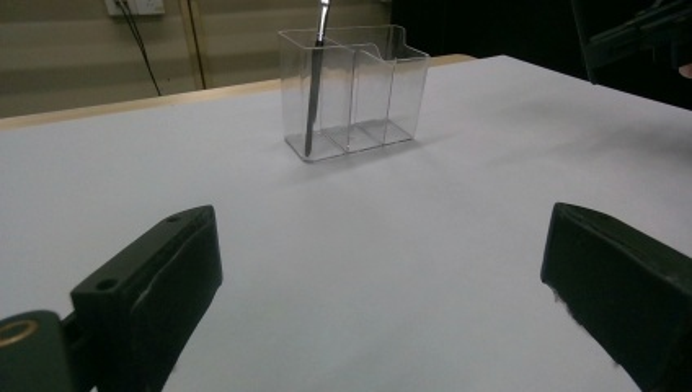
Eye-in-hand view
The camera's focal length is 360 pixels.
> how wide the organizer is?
5.2 inches
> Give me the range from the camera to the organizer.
11.7 inches
